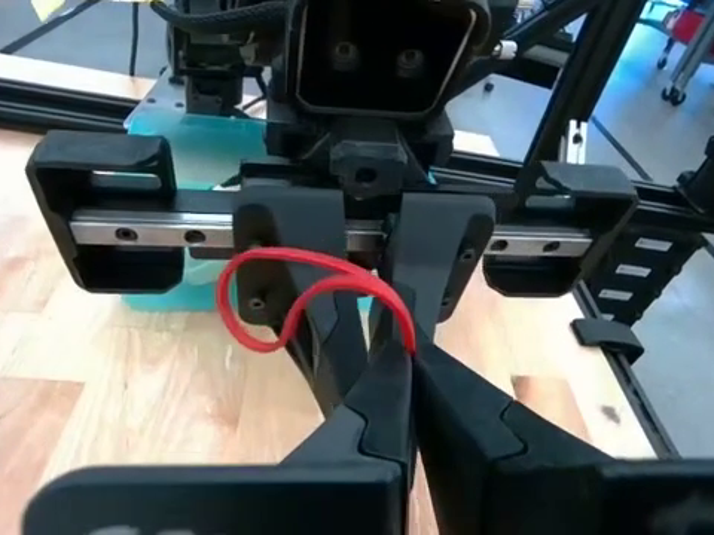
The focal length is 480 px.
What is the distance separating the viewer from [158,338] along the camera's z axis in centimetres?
32.2

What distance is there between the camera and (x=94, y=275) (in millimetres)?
163

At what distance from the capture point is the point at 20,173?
0.430 metres

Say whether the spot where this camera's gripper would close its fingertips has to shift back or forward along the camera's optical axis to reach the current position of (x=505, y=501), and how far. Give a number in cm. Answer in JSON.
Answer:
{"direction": "back", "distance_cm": 5.6}

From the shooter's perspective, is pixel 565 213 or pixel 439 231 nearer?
pixel 439 231

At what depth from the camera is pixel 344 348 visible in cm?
12.0

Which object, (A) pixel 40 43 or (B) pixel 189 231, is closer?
(B) pixel 189 231

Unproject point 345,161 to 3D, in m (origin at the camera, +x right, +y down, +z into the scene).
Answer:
(-0.003, -0.032, 0.145)

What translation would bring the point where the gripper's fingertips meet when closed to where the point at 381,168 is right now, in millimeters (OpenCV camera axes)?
(-4, -50, 38)

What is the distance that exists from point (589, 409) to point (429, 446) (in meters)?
0.305

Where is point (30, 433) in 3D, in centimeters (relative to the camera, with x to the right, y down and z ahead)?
(-17.7, 9.0, 25.9)

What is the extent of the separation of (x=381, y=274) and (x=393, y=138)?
0.139 feet

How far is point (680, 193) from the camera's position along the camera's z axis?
0.596 meters

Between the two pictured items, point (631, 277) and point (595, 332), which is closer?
point (595, 332)

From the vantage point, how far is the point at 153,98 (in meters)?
0.527

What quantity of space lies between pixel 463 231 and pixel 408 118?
0.145 feet

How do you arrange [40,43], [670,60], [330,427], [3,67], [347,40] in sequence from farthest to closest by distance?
1. [670,60]
2. [40,43]
3. [3,67]
4. [347,40]
5. [330,427]

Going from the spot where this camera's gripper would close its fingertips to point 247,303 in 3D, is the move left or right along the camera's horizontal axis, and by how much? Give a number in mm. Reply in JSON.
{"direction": "left", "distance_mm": 46}

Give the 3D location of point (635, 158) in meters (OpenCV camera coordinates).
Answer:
(1.617, -0.634, 2.768)

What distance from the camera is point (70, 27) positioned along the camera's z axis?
287.5cm

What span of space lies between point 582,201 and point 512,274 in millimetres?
39

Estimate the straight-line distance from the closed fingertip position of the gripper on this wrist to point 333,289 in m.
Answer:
0.028

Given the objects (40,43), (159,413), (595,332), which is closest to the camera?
(159,413)

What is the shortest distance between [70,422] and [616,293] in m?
0.614

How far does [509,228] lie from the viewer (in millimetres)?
166

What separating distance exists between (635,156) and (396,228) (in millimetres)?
3145

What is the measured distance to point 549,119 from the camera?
0.504 m
